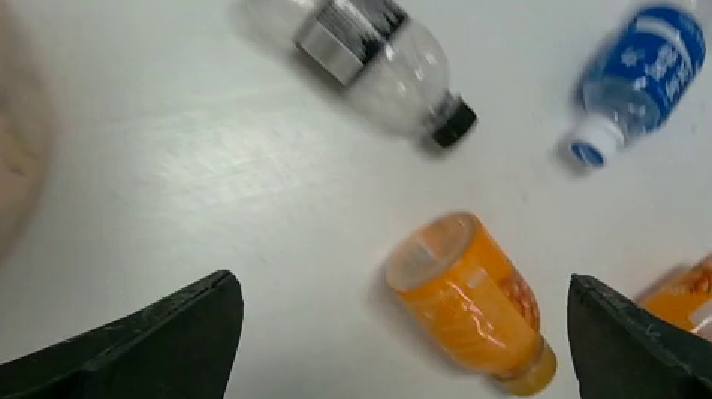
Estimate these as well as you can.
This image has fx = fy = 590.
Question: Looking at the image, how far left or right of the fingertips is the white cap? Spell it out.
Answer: right one hundred eighteen millimetres

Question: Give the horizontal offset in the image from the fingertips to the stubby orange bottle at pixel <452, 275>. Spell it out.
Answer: right twenty millimetres

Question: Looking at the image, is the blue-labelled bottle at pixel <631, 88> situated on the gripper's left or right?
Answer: right

